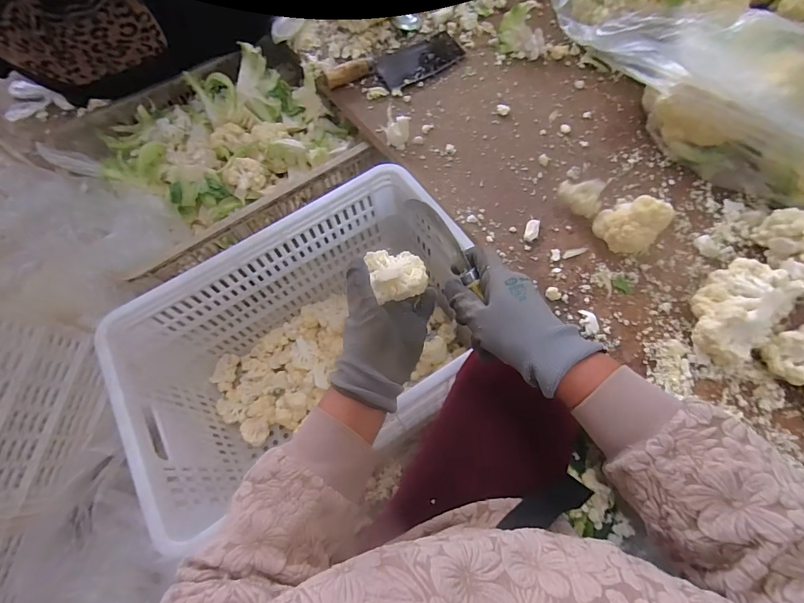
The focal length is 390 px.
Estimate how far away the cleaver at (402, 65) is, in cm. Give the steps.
Edges: (330, 89), (461, 47)
Actual size: about 25.9 cm
Apparent size = sqrt((461 - 330)^2 + (89 - 47)^2) = 138 px
Depth = focal length * actual size / apparent size = 390 * 25.9 / 138 = 73.2 cm
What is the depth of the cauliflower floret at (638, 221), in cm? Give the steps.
Edges: (594, 235), (672, 206)
Actual size: about 11.5 cm
Apparent size = sqrt((672 - 594)^2 + (235 - 206)^2) = 83 px
Depth = focal length * actual size / apparent size = 390 * 11.5 / 83 = 54.0 cm
